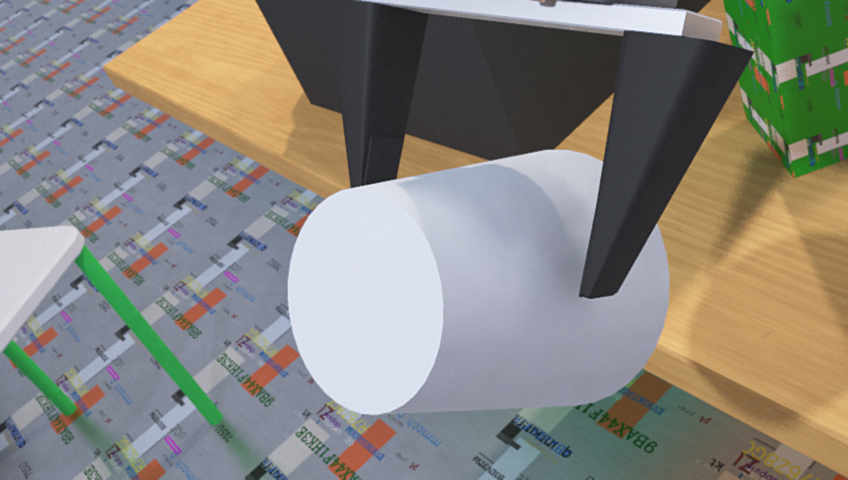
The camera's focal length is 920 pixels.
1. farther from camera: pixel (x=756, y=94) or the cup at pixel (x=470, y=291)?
pixel (x=756, y=94)
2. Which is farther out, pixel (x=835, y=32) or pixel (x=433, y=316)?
pixel (x=835, y=32)
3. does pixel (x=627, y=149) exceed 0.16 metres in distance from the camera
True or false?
true
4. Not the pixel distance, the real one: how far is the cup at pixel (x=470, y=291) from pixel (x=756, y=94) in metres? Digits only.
0.356
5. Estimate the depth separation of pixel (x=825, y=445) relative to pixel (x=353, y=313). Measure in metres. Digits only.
0.163
